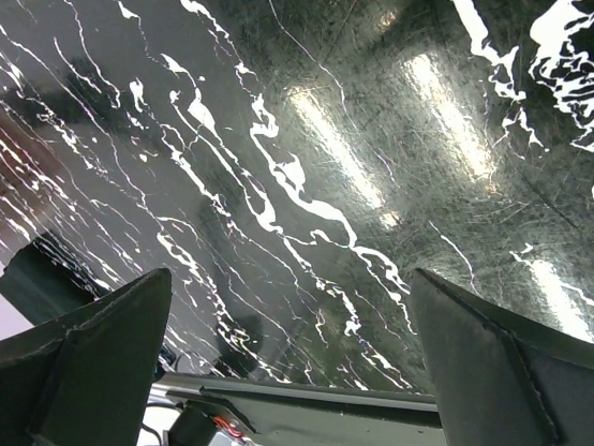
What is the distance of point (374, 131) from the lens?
0.19m

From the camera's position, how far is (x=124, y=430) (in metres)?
0.11

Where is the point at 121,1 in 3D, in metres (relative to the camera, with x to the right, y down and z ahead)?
(-0.089, -0.113, 0.211)

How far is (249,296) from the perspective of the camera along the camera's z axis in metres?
0.35

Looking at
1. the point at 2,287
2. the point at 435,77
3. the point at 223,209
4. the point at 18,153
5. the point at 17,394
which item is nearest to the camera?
the point at 17,394

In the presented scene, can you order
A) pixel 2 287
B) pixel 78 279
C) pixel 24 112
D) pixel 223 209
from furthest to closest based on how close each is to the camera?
1. pixel 2 287
2. pixel 78 279
3. pixel 24 112
4. pixel 223 209

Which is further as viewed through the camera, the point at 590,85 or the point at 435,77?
the point at 435,77

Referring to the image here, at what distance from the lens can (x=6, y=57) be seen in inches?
11.67

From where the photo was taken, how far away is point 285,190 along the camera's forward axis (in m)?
0.24

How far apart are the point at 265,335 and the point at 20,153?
285mm

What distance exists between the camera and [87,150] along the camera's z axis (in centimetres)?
32.4

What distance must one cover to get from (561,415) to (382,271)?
0.590 ft

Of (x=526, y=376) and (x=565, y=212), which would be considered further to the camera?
(x=565, y=212)

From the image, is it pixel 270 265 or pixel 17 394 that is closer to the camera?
pixel 17 394

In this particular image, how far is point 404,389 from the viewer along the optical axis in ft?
1.06

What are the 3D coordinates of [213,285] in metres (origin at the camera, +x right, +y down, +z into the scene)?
(-0.073, 0.055, 0.367)

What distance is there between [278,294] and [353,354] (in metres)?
0.07

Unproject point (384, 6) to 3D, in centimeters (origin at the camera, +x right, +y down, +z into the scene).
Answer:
(3.2, -7.9, 15.2)

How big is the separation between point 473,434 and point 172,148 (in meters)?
0.23

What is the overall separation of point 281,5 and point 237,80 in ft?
0.15

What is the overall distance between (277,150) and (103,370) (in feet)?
0.50

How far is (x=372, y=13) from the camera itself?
15.6 centimetres

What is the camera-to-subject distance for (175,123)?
25.2cm
